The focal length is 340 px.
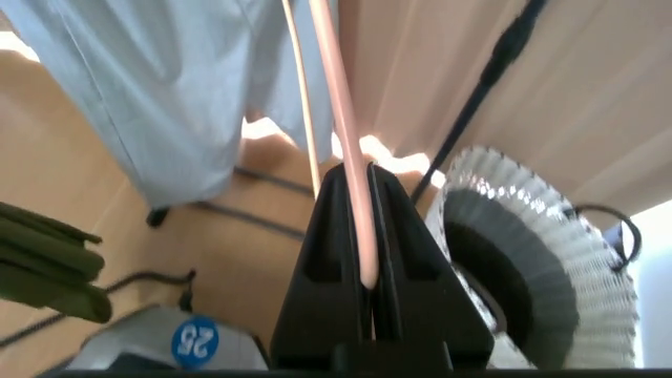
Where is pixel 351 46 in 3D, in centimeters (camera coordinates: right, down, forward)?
(4.3, -35.9, 86.1)

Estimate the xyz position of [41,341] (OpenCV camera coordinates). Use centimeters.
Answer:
(-82.4, 43.0, 95.0)

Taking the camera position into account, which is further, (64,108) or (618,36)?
(64,108)

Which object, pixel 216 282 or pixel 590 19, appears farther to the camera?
pixel 216 282

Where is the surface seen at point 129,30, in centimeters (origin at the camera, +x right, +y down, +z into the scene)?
(-30.6, -23.6, 50.6)

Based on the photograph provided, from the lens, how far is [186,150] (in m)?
0.733

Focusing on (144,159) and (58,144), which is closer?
(144,159)

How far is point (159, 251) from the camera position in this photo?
1.048m

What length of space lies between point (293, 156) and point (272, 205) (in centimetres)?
18.1

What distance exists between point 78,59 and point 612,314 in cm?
101.7

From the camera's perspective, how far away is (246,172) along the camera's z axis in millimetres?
1123

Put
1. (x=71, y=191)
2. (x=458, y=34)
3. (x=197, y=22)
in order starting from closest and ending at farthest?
(x=197, y=22) → (x=458, y=34) → (x=71, y=191)

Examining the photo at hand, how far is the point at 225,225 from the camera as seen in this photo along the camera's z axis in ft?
3.525

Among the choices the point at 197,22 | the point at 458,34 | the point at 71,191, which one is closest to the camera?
the point at 197,22

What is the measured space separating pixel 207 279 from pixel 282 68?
0.663 m

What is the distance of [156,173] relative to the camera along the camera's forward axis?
0.770m

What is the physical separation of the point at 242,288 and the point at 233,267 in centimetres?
6.9

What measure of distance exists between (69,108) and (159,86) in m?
0.904

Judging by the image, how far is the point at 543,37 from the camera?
712 mm

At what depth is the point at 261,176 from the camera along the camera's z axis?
111.9cm

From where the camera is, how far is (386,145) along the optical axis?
1225 millimetres

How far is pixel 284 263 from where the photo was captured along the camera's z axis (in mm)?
1036

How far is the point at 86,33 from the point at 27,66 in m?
1.142
